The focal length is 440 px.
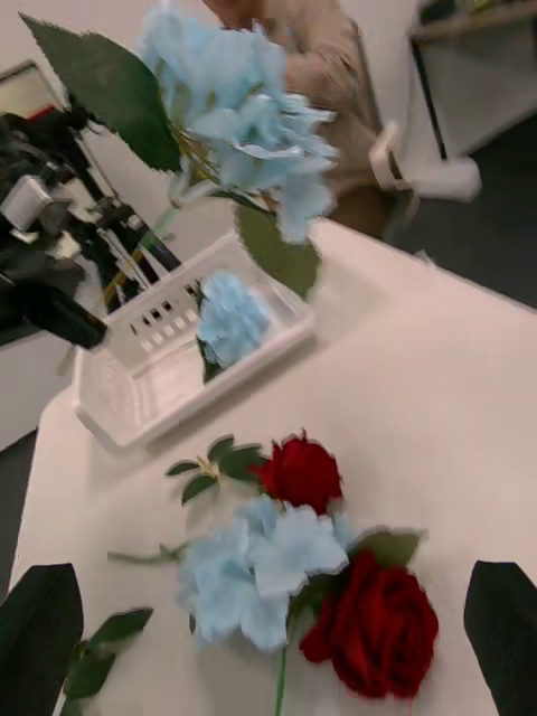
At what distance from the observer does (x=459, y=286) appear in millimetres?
567

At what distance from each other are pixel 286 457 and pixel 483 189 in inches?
85.43

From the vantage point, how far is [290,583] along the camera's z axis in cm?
28.0

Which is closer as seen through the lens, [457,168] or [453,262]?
[453,262]

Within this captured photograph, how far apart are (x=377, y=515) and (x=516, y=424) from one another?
15.0 cm

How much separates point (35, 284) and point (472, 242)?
1.887 metres

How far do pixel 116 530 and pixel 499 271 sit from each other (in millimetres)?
1620

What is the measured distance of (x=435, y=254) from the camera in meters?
1.907

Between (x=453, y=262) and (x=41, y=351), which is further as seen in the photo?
(x=41, y=351)

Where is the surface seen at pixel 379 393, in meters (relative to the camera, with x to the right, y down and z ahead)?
(0.134, 0.039, 0.505)

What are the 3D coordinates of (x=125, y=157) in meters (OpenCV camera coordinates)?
(-0.619, -0.915, 1.973)

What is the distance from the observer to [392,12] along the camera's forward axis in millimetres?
1882

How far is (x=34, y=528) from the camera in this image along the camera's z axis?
64.0 centimetres

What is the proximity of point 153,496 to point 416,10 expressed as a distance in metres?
2.313

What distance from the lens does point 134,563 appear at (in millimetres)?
499

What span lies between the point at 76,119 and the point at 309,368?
75.9 cm

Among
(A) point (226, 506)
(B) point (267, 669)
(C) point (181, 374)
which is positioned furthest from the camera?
(C) point (181, 374)

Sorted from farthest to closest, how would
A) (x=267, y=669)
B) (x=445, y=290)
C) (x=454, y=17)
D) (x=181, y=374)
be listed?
(x=454, y=17), (x=181, y=374), (x=445, y=290), (x=267, y=669)

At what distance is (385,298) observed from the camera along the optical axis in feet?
2.052

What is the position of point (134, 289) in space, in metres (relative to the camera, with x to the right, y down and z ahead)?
(-0.297, -0.164, 1.020)

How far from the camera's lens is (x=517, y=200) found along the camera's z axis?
1.893m

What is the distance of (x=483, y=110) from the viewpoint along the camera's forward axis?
7.275 feet

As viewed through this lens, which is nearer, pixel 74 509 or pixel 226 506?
pixel 226 506
